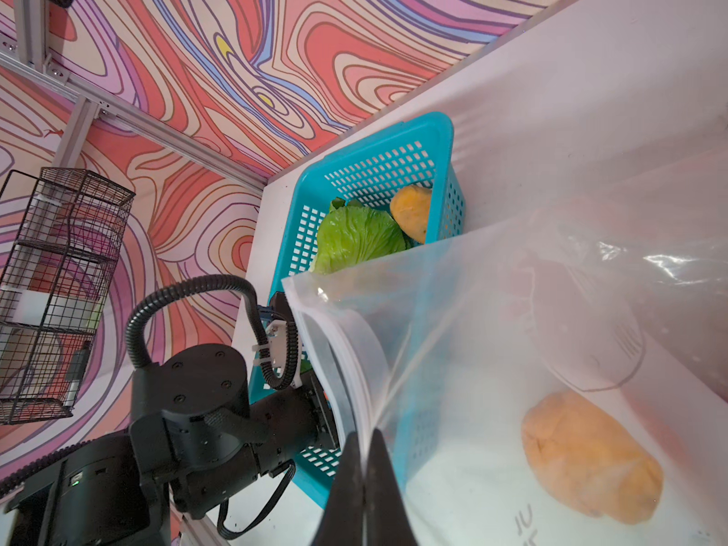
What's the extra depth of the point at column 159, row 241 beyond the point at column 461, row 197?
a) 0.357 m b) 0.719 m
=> a
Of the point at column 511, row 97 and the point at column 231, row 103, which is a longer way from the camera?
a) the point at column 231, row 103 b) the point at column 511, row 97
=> a
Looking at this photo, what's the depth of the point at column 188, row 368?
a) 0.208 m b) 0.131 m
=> a
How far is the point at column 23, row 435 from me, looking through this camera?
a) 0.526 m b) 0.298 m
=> a
